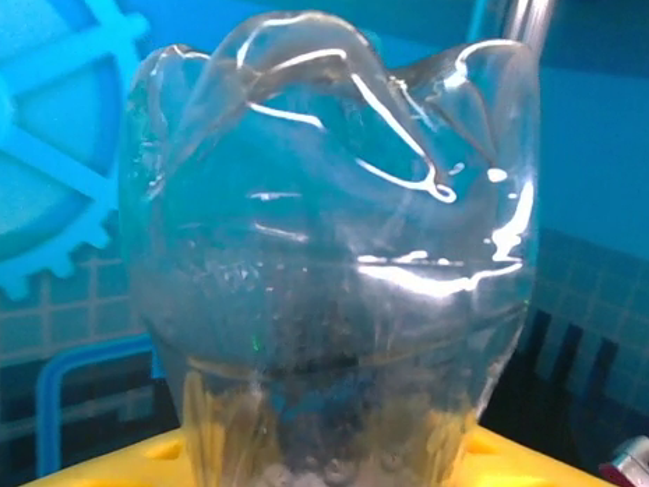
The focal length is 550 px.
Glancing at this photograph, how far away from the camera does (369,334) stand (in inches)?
2.40

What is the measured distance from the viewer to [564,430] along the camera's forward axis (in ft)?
2.303

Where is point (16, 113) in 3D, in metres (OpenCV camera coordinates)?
(-0.213, -0.090, 0.368)

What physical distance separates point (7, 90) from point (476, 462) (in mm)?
394

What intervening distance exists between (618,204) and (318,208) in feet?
2.190

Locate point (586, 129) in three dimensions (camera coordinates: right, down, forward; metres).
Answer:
(0.313, -0.136, 0.657)

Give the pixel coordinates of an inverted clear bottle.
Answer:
[328,228]

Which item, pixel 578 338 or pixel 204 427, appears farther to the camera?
pixel 578 338

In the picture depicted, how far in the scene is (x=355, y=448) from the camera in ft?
0.197

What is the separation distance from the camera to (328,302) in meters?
0.061

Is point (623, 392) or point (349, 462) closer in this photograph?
point (349, 462)

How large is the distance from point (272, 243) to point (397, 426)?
0.99 inches

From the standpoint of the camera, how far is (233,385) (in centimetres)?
5.9

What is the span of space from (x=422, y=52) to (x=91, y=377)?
48.1 centimetres

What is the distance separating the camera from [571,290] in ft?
2.242

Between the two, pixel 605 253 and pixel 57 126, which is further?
pixel 605 253

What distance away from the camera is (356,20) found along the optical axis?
0.541 meters

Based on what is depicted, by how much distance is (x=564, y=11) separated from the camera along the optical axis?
2.182 ft
